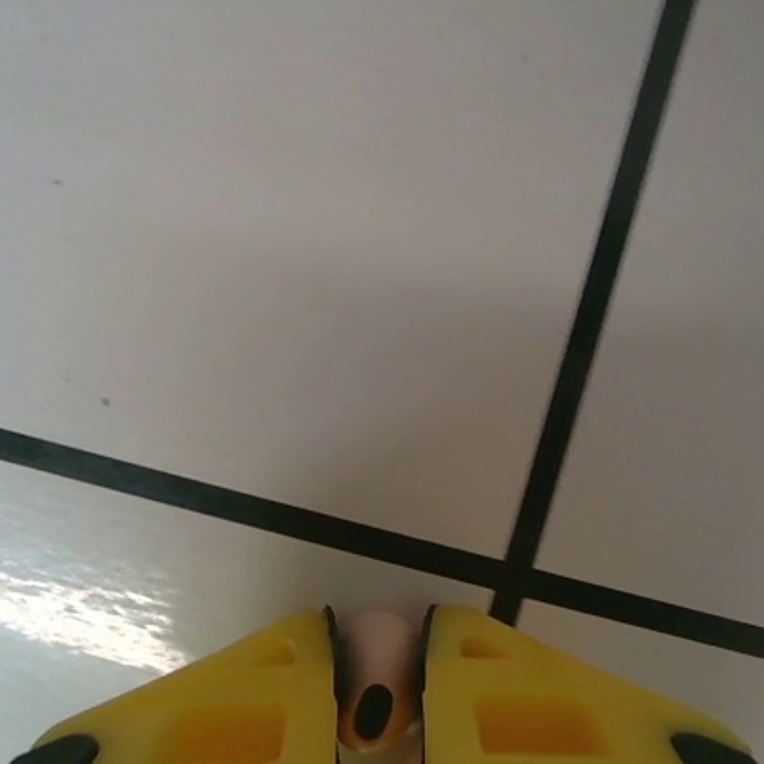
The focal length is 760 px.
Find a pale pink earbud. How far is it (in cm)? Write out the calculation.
Position in the image: (374, 696)
Edges: (379, 612), (379, 749)
Span in the image = 749 − 612 = 137 px
True span ≈ 1.6 cm
Distance = focal length × true span / span in the image = 760 × 1.6 / 137 = 8.9 cm
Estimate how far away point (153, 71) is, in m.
0.09
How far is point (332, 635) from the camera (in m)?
0.09
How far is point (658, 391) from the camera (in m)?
0.09
